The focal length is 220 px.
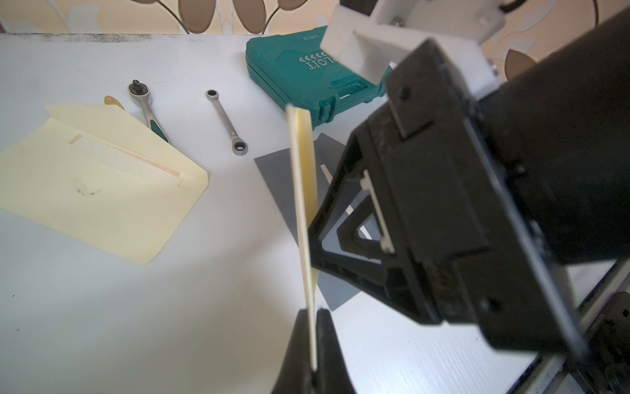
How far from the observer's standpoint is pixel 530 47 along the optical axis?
0.515 m

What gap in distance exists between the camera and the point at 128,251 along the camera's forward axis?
231 mm

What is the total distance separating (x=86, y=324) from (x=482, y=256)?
0.299 meters

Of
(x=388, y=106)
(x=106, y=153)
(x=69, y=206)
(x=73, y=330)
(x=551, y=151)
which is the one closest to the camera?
(x=551, y=151)

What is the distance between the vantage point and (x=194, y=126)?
0.333m

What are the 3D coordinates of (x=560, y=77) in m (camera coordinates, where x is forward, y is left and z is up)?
(0.061, -0.068, 0.031)

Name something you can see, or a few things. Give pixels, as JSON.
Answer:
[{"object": "cream envelope", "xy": [303, 190]}]

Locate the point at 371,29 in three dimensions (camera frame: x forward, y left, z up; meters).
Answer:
(0.117, -0.030, 0.083)

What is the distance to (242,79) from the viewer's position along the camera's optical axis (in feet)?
1.351

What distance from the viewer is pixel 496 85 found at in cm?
7.4

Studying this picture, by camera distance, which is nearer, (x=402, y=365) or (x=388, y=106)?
(x=388, y=106)

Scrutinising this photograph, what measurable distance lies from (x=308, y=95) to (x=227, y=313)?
29.7 centimetres

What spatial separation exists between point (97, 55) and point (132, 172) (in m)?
0.255

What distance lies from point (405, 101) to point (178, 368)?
0.258 metres

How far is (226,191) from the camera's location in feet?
0.949

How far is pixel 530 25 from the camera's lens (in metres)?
0.506

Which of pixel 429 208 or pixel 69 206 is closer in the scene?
pixel 429 208

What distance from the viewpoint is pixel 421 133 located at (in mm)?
71
